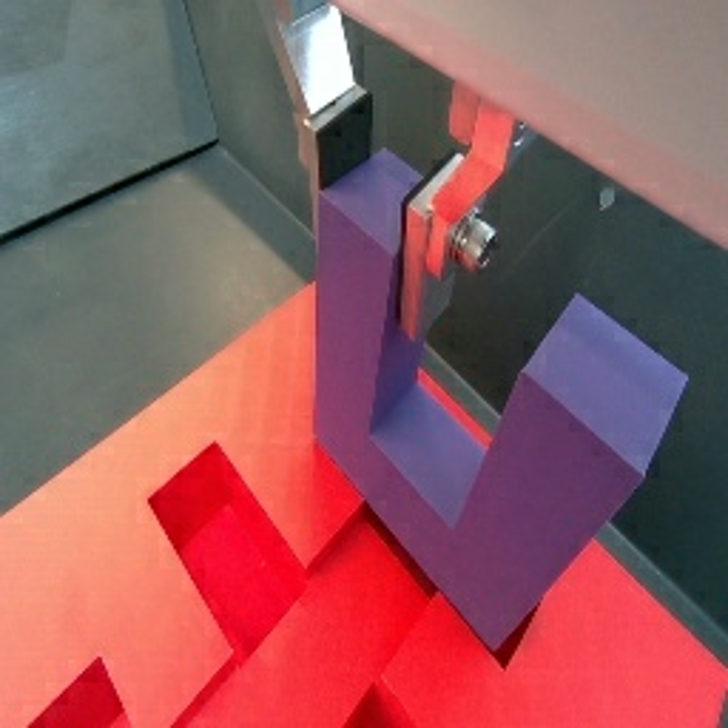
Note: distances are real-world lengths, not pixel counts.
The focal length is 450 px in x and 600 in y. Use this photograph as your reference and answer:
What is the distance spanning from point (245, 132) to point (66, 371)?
0.702 feet

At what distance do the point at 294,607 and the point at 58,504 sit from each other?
0.101 meters

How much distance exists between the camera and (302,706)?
0.159m

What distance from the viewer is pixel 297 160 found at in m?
0.360

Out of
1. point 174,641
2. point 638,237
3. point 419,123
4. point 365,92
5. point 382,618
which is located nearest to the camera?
point 365,92

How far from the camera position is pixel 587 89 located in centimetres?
6.2

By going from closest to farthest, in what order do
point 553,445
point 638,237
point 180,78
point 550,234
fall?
point 553,445
point 638,237
point 550,234
point 180,78

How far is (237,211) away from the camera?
1.228 ft

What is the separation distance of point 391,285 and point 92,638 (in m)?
0.140

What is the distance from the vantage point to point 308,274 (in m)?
0.343

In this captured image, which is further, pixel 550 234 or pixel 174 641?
pixel 550 234

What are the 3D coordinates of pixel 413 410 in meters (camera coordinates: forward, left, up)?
(0.179, -0.023, -0.014)

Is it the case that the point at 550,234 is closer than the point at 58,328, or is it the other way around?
the point at 550,234

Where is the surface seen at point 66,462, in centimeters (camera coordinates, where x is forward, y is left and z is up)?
(24.6, 16.2, -4.1)

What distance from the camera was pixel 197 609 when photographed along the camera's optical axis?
16.4 cm

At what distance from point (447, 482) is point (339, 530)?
0.051m

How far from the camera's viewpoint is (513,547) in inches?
5.20

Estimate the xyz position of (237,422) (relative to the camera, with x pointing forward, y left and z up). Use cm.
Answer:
(20.7, 5.5, -2.1)

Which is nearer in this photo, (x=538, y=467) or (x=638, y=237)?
(x=538, y=467)

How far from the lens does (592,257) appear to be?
23.8 centimetres

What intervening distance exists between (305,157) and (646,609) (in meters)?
0.187

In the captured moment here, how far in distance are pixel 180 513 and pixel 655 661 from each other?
203 mm

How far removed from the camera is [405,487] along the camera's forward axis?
6.48 inches
